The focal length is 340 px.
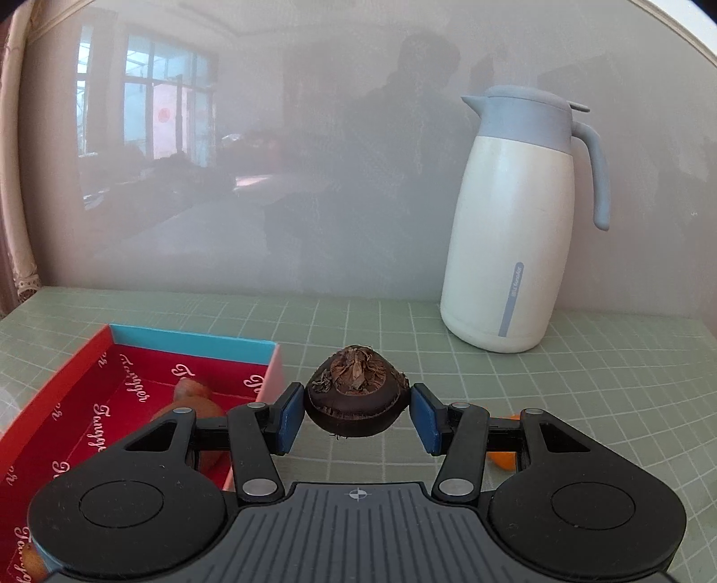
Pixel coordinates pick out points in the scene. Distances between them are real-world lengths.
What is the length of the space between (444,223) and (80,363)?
0.41 m

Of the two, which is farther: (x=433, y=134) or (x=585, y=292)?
(x=585, y=292)

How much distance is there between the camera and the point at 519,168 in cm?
24.8

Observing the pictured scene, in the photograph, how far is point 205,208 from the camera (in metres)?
0.39

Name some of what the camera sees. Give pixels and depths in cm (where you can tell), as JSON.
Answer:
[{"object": "dark brown fruit", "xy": [356, 392], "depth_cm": 13.0}, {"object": "small orange fruit", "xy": [504, 457]}, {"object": "red box", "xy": [67, 412]}]

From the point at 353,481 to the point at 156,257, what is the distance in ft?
1.37

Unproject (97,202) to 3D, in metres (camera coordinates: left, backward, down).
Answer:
(0.406, -0.383, -0.168)

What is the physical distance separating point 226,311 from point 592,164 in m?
0.43

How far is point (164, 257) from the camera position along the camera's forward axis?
1.385 ft

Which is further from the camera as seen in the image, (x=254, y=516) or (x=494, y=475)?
(x=494, y=475)

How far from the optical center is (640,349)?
1.054ft

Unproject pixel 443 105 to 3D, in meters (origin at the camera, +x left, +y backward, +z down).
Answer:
(-0.097, -0.324, -0.236)

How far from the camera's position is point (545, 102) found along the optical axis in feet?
0.71

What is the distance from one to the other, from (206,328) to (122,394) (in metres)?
0.12

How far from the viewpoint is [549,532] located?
1.68 inches

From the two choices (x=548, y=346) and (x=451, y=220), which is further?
(x=451, y=220)

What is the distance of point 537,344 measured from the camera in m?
0.34

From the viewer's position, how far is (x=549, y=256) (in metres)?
0.27
